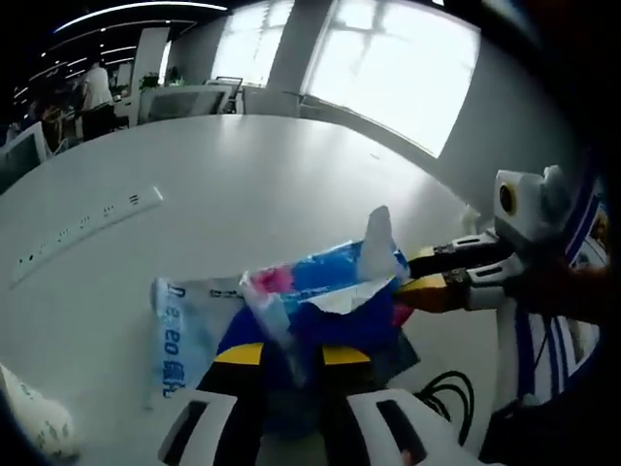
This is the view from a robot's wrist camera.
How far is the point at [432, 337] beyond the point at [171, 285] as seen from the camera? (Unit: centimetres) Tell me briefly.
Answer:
Estimated 3 cm.
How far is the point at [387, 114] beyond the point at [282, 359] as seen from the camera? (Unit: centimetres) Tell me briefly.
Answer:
Estimated 148 cm.
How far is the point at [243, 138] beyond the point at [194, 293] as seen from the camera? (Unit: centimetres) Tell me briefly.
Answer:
Estimated 32 cm.
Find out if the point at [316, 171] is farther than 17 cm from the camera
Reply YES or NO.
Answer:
YES
